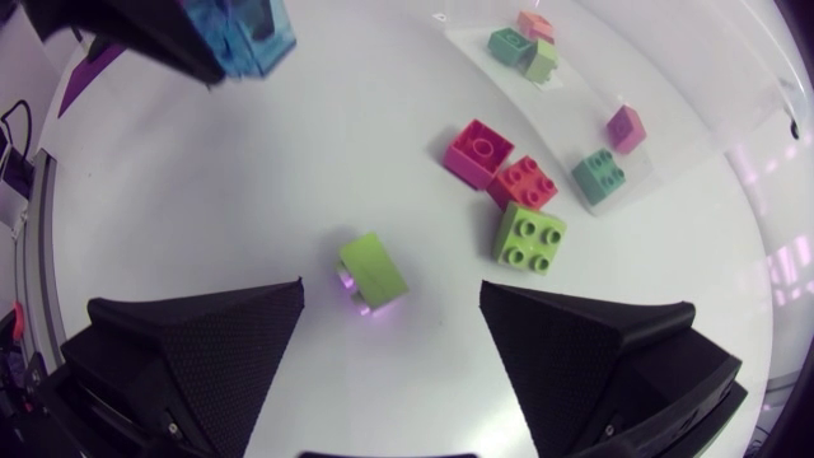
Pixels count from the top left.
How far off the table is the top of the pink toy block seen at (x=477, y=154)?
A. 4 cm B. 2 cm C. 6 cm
B.
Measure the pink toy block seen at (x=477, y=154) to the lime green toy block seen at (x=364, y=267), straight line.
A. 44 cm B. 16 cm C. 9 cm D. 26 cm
C.
